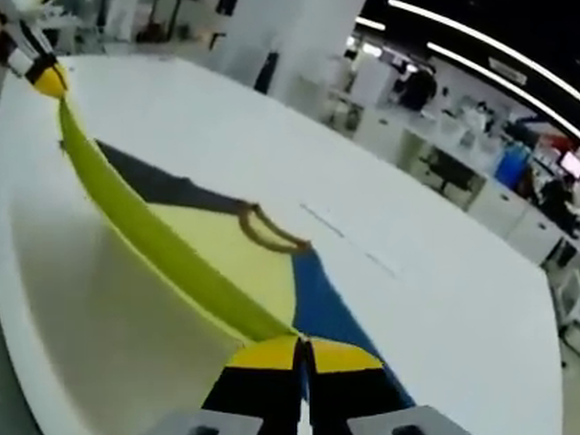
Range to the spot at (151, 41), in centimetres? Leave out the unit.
478.3
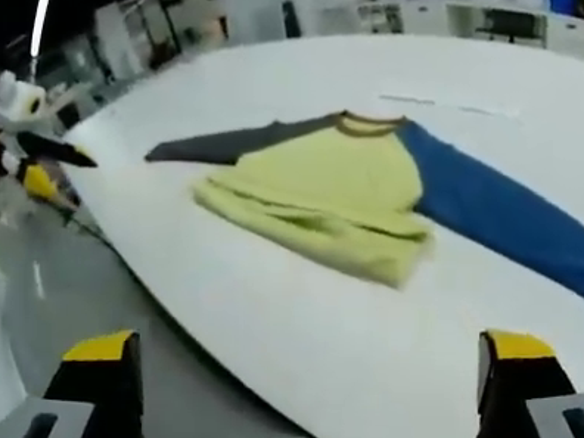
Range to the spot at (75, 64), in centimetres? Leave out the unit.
413.7
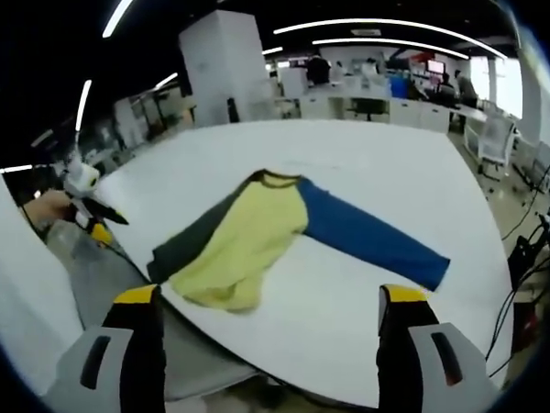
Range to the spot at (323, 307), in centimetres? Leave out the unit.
27.0
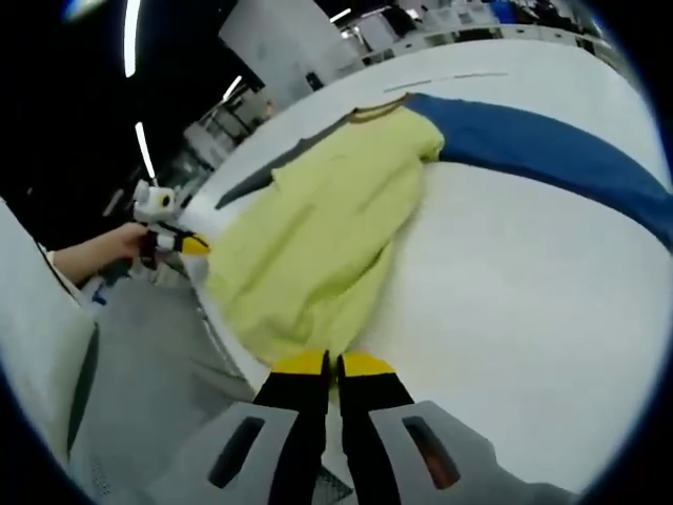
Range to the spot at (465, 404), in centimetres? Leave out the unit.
7.7
